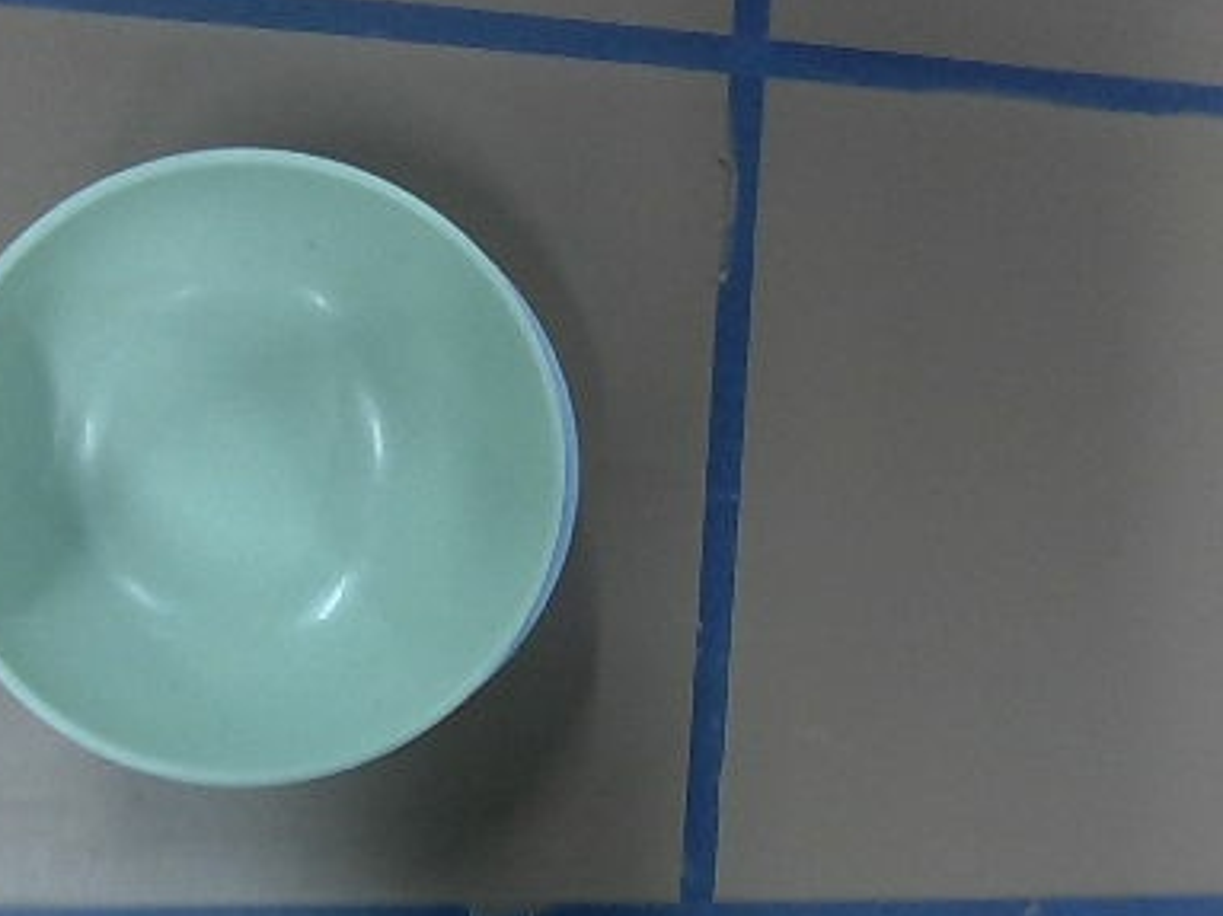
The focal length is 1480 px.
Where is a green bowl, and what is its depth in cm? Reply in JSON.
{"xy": [250, 458], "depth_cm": 37.2}
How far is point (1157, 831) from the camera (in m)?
0.444
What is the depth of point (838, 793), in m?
0.425
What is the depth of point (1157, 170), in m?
0.416
